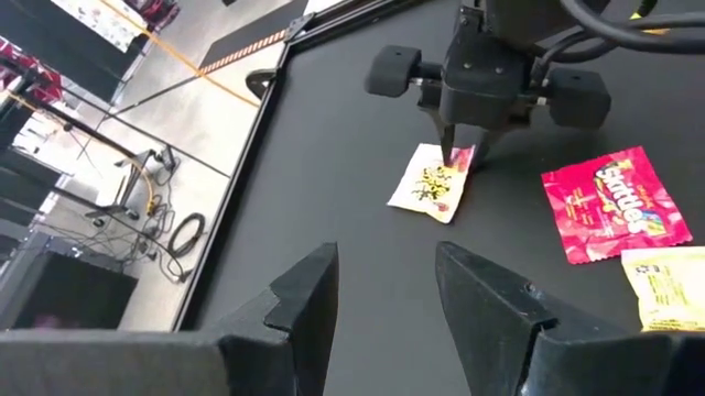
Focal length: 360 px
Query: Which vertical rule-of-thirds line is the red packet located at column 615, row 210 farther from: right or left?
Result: left
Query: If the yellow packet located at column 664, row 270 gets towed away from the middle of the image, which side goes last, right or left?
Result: left
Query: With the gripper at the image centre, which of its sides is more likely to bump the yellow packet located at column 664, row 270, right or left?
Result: right
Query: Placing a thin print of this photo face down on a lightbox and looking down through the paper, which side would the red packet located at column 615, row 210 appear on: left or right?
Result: left
